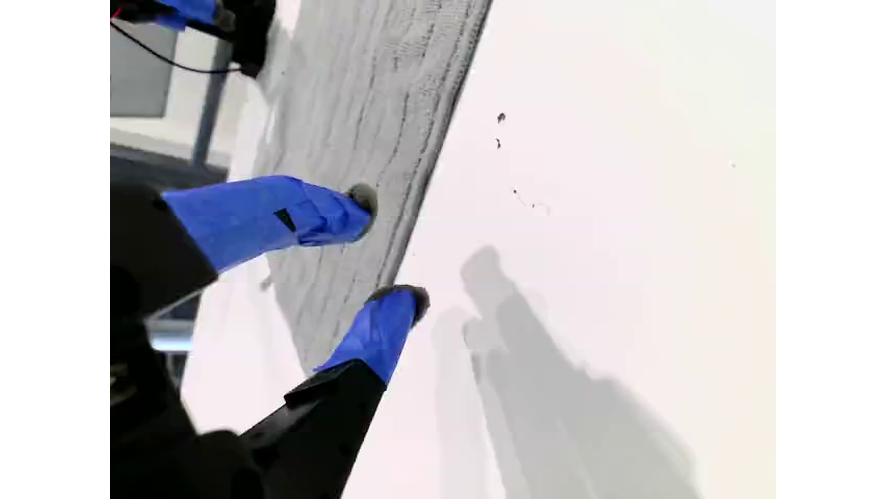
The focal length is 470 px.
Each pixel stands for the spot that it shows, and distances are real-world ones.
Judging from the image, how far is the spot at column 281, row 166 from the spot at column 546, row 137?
32.8 cm
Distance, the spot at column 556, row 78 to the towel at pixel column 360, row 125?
15.0 cm
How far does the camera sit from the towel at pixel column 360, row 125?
26.0 cm
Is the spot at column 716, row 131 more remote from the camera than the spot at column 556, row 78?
nope
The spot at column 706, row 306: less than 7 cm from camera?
nope
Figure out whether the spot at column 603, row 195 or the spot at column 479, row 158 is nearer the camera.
the spot at column 603, row 195
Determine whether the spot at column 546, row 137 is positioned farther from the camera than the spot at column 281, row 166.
nope
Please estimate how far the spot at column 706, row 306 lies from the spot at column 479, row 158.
9.0 cm
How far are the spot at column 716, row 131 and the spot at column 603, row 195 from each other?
2.8 cm
